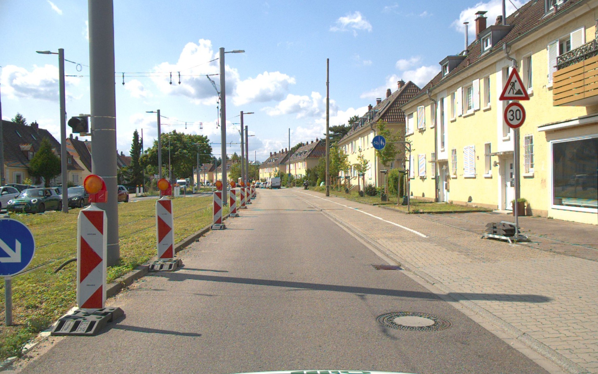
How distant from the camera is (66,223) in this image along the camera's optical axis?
22.0 metres

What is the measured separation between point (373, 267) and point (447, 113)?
20.3m

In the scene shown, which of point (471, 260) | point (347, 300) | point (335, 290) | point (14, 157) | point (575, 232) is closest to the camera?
point (347, 300)

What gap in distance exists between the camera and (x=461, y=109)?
25.3 meters

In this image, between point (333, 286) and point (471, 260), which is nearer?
point (333, 286)

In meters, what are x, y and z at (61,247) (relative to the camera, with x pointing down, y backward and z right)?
(1.58, -13.16, -6.36)

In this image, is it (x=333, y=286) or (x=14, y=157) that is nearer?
(x=333, y=286)

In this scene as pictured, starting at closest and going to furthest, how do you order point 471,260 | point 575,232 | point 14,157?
point 471,260
point 575,232
point 14,157

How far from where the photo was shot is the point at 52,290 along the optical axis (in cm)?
702

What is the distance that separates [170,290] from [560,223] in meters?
12.7

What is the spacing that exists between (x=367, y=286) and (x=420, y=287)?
2.50 ft

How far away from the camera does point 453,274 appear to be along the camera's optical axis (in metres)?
8.17

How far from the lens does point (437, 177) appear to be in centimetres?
2951

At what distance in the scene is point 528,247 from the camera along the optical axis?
35.7ft

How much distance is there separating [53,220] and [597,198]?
21.8 metres

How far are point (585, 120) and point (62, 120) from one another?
25248mm

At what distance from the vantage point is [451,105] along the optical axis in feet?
88.6

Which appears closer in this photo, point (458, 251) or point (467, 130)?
point (458, 251)

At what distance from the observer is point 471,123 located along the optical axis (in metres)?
24.4

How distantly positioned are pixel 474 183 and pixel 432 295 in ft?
60.6

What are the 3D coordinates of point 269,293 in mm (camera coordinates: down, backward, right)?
(1428, -6873, -463)

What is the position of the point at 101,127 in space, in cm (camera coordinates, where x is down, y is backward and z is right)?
(-92, -851, -342)

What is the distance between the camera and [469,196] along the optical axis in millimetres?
24843
